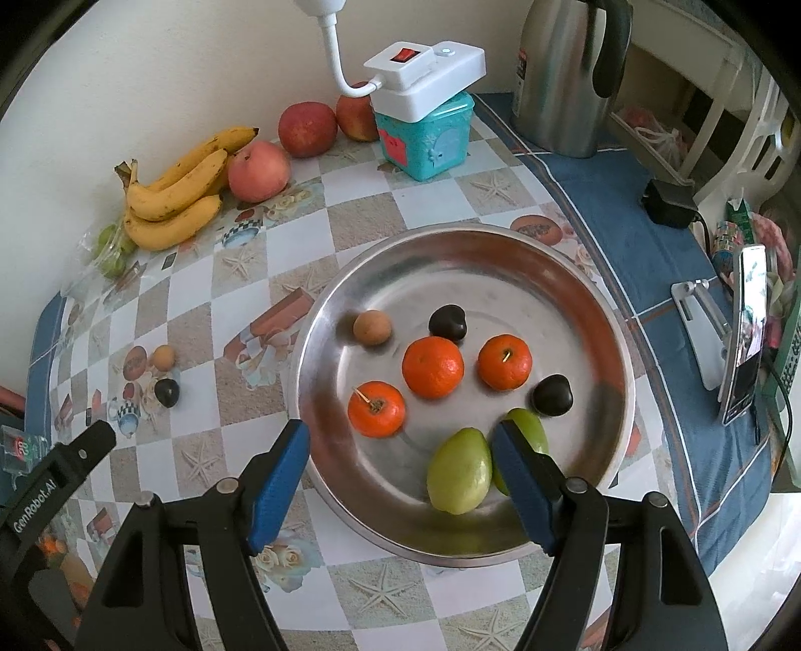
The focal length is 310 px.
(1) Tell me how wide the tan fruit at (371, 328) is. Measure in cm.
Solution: 2.8cm
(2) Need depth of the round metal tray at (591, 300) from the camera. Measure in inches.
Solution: 7.5in
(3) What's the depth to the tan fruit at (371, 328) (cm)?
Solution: 21.5cm
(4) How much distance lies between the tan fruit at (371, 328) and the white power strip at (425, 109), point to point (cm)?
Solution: 18.4cm
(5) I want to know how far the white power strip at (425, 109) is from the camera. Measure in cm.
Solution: 19.4cm
